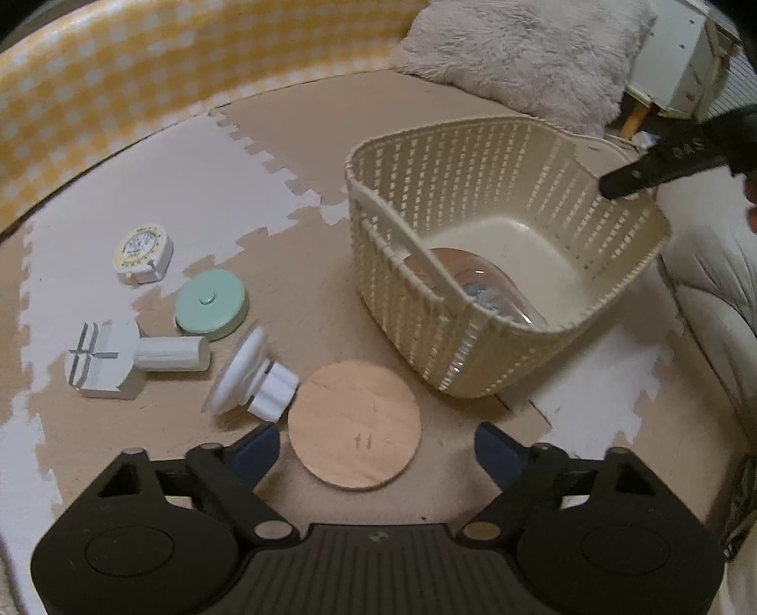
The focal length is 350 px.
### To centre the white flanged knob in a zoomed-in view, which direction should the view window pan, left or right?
Left

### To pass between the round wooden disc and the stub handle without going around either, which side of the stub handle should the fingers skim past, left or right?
Right

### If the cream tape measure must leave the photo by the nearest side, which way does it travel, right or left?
Left

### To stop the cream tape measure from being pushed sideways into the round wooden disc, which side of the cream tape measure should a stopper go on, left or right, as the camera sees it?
Right

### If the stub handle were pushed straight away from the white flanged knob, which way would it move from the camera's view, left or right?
Left

